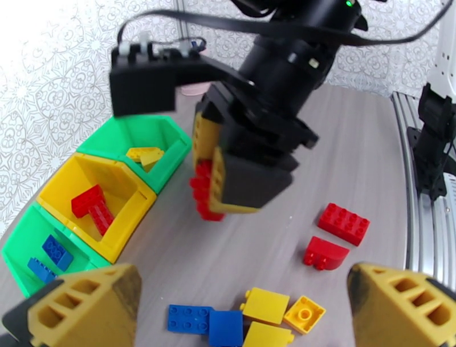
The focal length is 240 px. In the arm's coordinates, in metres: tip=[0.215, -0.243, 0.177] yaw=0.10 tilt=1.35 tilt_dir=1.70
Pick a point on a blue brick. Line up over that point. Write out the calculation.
Blue brick: at (190, 319)
Where the gripper would land: (254, 332)
Error right in the image ≈ -0.065 m
Error up in the image ≈ 0.015 m
Image right, in the arm's axes = (cos(yaw), sin(yaw)) = (cos(0.10), sin(0.10)) = (0.995, 0.100)
Image up, in the arm's axes = (-sin(yaw), cos(yaw)) = (-0.100, 0.995)
Move = error right × image right + error up × image up = -0.065 × (0.995, 0.100) + 0.015 × (-0.100, 0.995) = (-0.066, 0.008) m
New position = tip + move = (0.215, -0.243) + (-0.066, 0.008) = (0.149, -0.235) m
Distance to move = √((-0.066)² + 0.008²) = 0.066 m
Already lined up (within 0.02 m)? 0.066 ≥ 0.02, so no
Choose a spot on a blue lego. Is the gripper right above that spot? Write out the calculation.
Blue lego: at (225, 323)
Where the gripper would land: (254, 332)
Error right in the image ≈ -0.027 m
Error up in the image ≈ 0.010 m
Image right, in the arm's axes = (cos(yaw), sin(yaw)) = (cos(0.10), sin(0.10)) = (0.995, 0.100)
Image up, in the arm's axes = (-sin(yaw), cos(yaw)) = (-0.100, 0.995)
Move = error right × image right + error up × image up = -0.027 × (0.995, 0.100) + 0.010 × (-0.100, 0.995) = (-0.028, 0.007) m
New position = tip + move = (0.215, -0.243) + (-0.028, 0.007) = (0.187, -0.236) m
Distance to move = √((-0.028)² + 0.007²) = 0.029 m
Lined up (within 0.02 m)? 0.029 ≥ 0.02, so no
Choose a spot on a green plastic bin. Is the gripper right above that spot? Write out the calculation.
Green plastic bin: at (121, 134)
Where the gripper would land: (254, 332)
Error right in the image ≈ -0.250 m
Error up in the image ≈ 0.337 m
Image right, in the arm's axes = (cos(yaw), sin(yaw)) = (cos(0.10), sin(0.10)) = (0.995, 0.100)
Image up, in the arm's axes = (-sin(yaw), cos(yaw)) = (-0.100, 0.995)
Move = error right × image right + error up × image up = -0.250 × (0.995, 0.100) + 0.337 × (-0.100, 0.995) = (-0.282, 0.310) m
New position = tip + move = (0.215, -0.243) + (-0.282, 0.310) = (-0.067, 0.067) m
Distance to move = √((-0.282)² + 0.310²) = 0.419 m
Lined up (within 0.02 m)? 0.419 ≥ 0.02, so no
